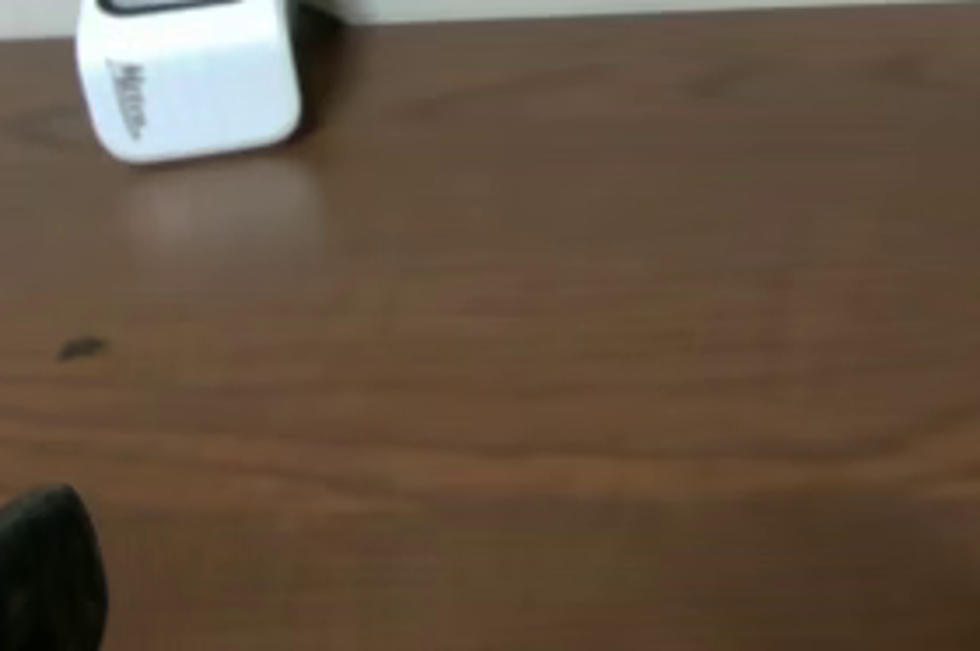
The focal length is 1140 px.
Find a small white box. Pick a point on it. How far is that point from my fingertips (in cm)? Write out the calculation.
Where the fingertips would meet: pixel (649, 580), depth ~ 9.5 cm
Small white box: pixel (183, 15), depth ~ 47.1 cm
Ahead = object depth - fingertip depth = 47.1 - 9.5 = 37.6 cm
Right of the fingertips ~ -19.4 cm
Down from the fingertips ~ -9.6 cm
Straight-line distance = sqrt(ahead**2 + right**2 + down**2) = sqrt(37.6**2 + (-19.4)**2 + (-9.6)**2) = 43.4 cm
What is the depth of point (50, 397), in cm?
37.0
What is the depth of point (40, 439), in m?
0.353
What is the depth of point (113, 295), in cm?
41.7
